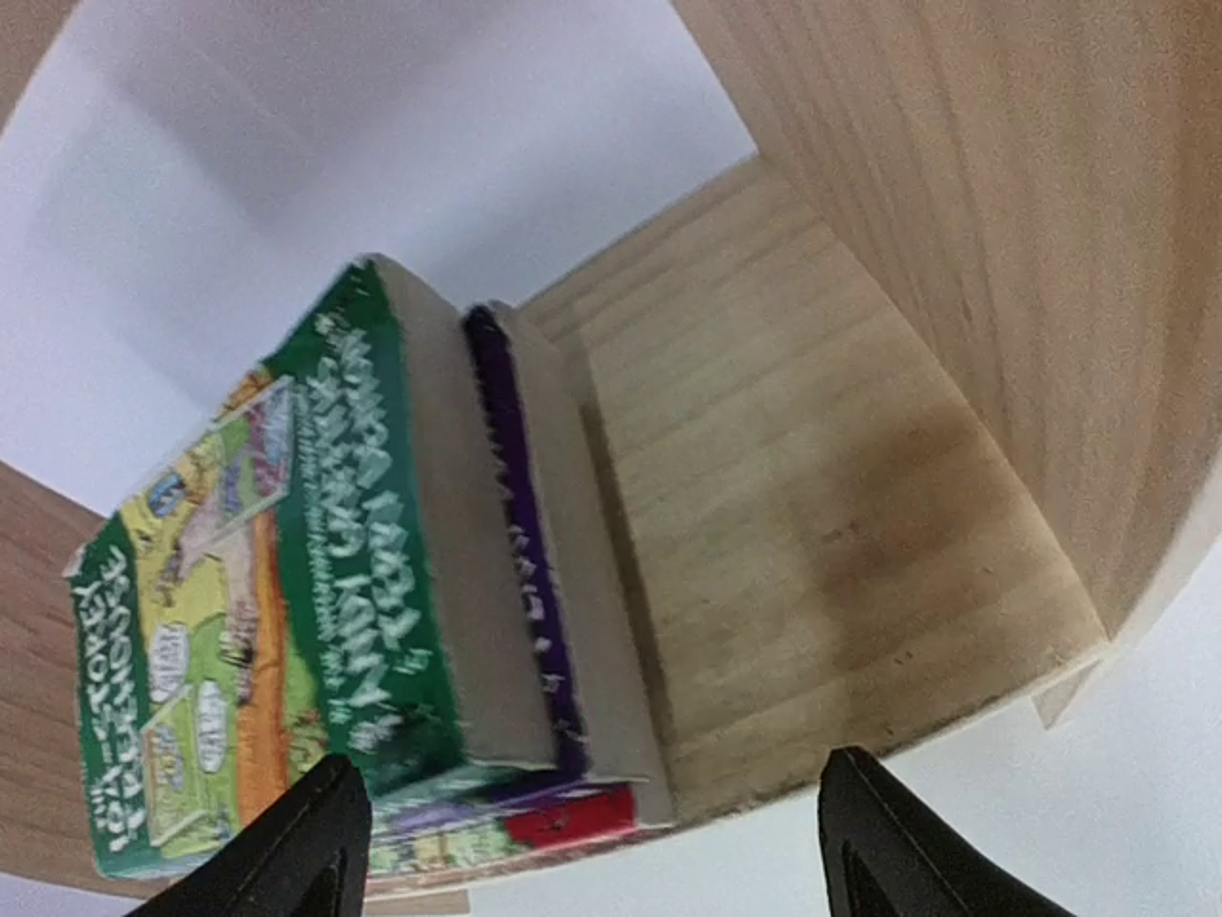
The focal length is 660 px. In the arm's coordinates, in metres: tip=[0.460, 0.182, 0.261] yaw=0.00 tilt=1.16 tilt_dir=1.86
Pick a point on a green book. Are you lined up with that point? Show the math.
Green book: pixel (298, 597)
Spot straight below the gripper: (717, 807)
Error right in the image ≈ -0.068 m
Error up in the image ≈ 0.042 m
Image right, in the arm's axes = (cos(yaw), sin(yaw)) = (cos(0.00), sin(0.00)) = (1.000, 0.000)
Image up, in the arm's axes = (-sin(yaw), cos(yaw)) = (0.000, 1.000)
Move = error right * image right + error up * image up = -0.068 * (1.000, 0.000) + 0.042 * (0.000, 1.000) = (-0.068, 0.042) m
Target = tip + move = (0.460, 0.182) + (-0.068, 0.042) = (0.392, 0.224) m
Length of the move = sqrt((-0.068)^2 + 0.042^2) = 0.080 m
Lined up (within 0.02 m)? 0.080 >= 0.02, so no
